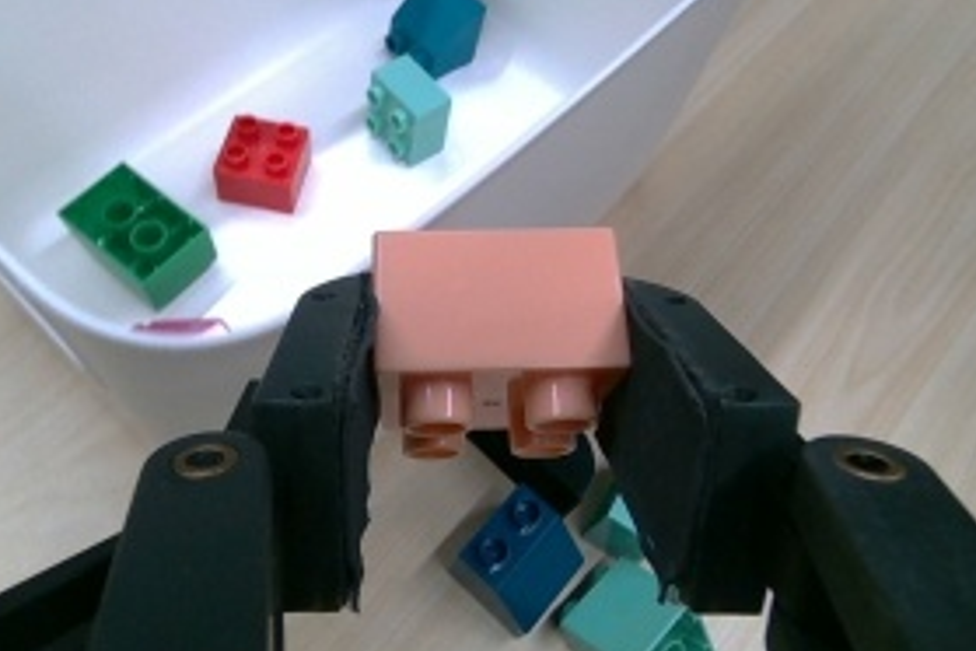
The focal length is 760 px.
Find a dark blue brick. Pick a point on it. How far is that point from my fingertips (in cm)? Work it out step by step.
Where the fingertips would meet: at (494, 355), depth ~ 11.4 cm
Dark blue brick: at (519, 554), depth ~ 23.3 cm
Forward = object depth - fingertip depth = 23.3 - 11.4 = 11.9 cm
Right of the fingertips ~ 1.8 cm
Down from the fingertips ~ 6.9 cm
Distance = sqrt(forward**2 + right**2 + down**2) = sqrt(11.9**2 + 1.8**2 + 6.9**2) = 13.9 cm
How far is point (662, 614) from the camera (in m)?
0.227
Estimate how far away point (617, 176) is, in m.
0.271
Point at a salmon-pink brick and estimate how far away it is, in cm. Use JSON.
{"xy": [494, 320], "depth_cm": 8.4}
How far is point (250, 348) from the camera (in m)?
0.132
